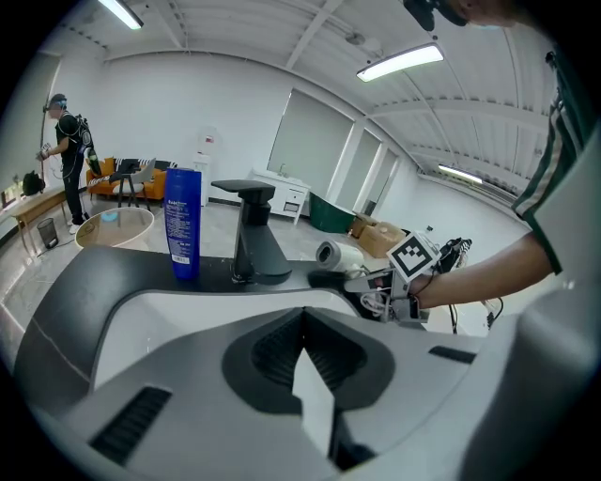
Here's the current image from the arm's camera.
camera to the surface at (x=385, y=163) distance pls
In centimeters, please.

Around 328.1 cm.

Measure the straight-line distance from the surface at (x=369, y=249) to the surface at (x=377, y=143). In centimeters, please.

Around 269.7 cm.

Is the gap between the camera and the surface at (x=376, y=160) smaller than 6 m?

yes

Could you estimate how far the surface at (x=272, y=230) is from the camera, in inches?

The depth is 87.4 in.

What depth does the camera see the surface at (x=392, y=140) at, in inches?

I'd say 113.2 in.

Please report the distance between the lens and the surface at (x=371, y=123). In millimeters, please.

2541 mm from the camera.

